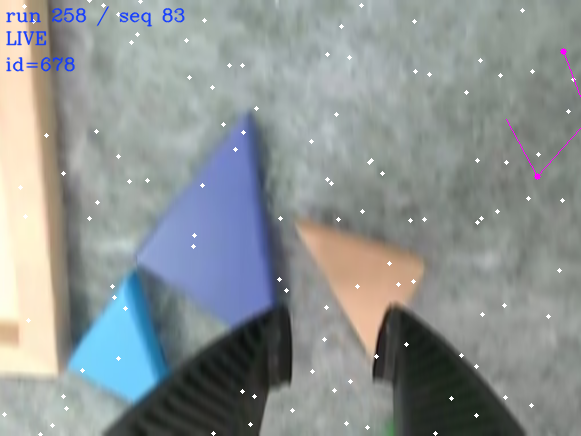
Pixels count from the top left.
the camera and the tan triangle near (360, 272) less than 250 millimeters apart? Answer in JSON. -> {"answer": true}
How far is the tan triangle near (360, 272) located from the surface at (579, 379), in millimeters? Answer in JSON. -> {"answer_mm": 76}
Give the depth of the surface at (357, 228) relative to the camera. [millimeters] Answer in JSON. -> {"answer_mm": 141}
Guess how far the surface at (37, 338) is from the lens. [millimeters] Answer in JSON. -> {"answer_mm": 146}
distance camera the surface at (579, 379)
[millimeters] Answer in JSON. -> {"answer_mm": 151}
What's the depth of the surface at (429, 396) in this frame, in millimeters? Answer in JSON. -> {"answer_mm": 94}
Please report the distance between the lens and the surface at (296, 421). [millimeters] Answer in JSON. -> {"answer_mm": 161}
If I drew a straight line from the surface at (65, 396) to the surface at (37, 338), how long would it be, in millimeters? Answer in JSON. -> {"answer_mm": 27}
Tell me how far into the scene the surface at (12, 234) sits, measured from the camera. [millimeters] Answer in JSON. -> {"answer_mm": 141}
